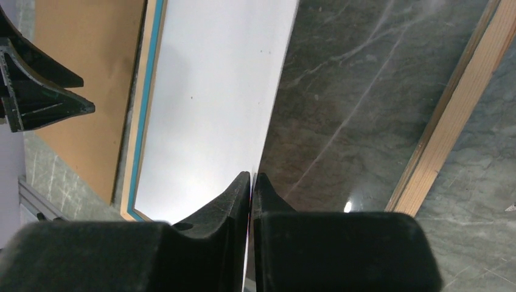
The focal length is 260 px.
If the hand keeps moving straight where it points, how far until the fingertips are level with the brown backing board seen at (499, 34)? Roughly 8.3 cm ahead of the tips.
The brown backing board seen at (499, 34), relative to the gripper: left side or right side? Right for the brown backing board seen at (499, 34).
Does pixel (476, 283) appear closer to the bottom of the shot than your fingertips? Yes.
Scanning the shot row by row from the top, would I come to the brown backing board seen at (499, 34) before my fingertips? Yes.
